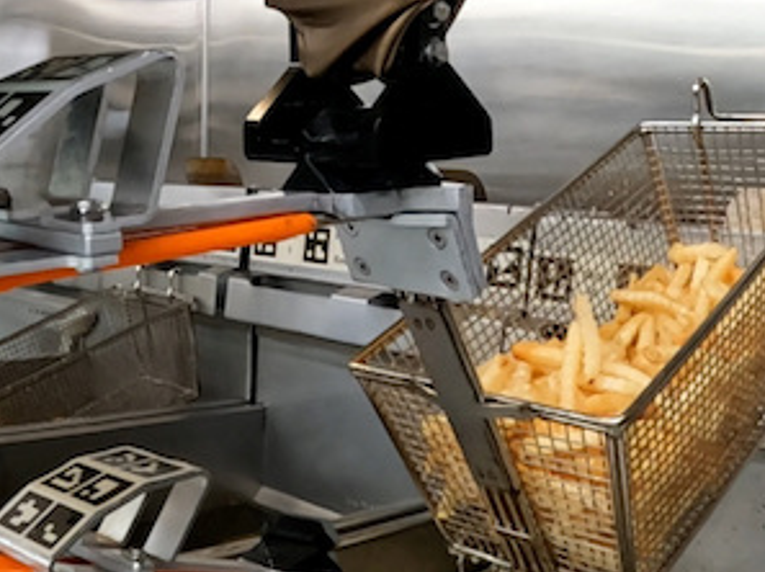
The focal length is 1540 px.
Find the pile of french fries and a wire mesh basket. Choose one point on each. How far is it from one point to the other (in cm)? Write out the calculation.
Pile of french fries: at (619, 341), depth ≈ 100.1 cm
Wire mesh basket: at (689, 400), depth ≈ 91.4 cm
Difference across the image ≈ 3.6 cm
Depth difference = 100.1 − 91.4 = 8.7 cm
Straight-line distance = √(difference across the image² + depth difference²) = √(3.6² + 8.7²) = 9.4 cm
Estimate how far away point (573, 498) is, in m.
0.90
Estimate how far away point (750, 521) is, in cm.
115.5
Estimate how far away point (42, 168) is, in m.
0.72
